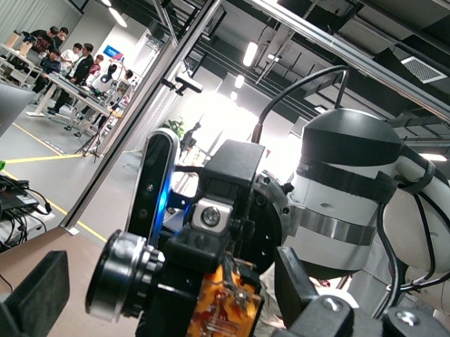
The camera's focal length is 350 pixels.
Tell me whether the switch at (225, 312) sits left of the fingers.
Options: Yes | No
No
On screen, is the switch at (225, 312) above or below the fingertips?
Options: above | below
below
